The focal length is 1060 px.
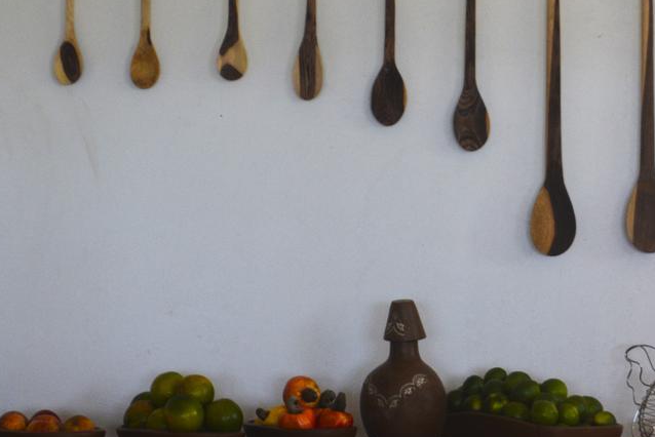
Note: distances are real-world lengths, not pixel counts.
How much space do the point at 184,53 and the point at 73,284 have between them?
0.62 m

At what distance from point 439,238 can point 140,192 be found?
728 mm

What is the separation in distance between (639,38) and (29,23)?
1476mm

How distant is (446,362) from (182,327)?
63 cm

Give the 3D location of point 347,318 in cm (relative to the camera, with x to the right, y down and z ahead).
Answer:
(5, 24, 254)

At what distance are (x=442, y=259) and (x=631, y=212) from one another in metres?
0.46

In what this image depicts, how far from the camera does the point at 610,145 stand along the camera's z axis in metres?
2.57

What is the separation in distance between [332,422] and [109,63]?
101cm

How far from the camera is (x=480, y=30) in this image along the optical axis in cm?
256

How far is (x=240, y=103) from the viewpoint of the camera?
255cm

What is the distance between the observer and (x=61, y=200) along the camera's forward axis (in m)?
2.54

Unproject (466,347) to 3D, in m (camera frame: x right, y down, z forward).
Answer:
(0.33, 0.31, 2.55)

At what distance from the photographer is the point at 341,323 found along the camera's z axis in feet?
8.35

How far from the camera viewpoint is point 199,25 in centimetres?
255

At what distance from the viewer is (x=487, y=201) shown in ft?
8.39

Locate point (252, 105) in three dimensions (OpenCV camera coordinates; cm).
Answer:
(-18, -27, 255)

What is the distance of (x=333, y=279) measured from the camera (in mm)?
2547

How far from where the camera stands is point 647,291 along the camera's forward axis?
2.56m
